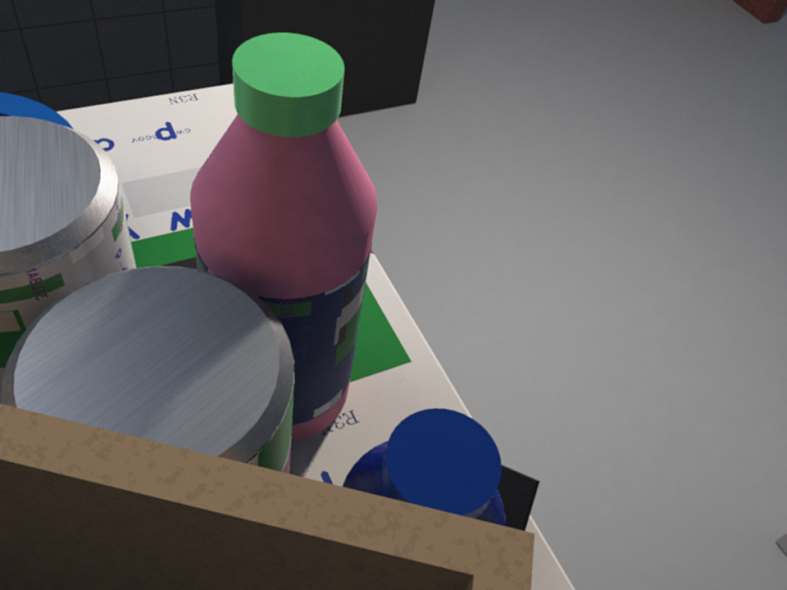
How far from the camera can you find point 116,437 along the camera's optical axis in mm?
112

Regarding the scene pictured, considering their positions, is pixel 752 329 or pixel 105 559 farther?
pixel 752 329

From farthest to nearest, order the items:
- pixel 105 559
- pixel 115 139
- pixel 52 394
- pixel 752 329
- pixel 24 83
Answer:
pixel 752 329 → pixel 24 83 → pixel 115 139 → pixel 52 394 → pixel 105 559

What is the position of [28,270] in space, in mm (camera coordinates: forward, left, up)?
(195, 98, 6)

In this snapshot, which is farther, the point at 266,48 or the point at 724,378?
the point at 724,378

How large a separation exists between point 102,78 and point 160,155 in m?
0.224

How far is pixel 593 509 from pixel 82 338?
3.315 ft

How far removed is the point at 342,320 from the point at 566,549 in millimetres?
895

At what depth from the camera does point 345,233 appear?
221mm

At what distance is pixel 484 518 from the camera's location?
0.195 metres

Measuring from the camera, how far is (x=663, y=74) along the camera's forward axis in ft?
6.164

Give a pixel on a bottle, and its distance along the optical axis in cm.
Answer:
(292, 212), 21.0 cm

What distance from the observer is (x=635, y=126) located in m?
1.715

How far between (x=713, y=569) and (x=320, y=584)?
42.92 inches

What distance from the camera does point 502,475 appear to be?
27.9 centimetres

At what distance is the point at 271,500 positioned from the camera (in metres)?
0.109

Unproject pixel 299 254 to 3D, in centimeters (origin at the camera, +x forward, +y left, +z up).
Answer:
(21.5, 2.8, 1.2)

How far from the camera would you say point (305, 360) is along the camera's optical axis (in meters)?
0.257
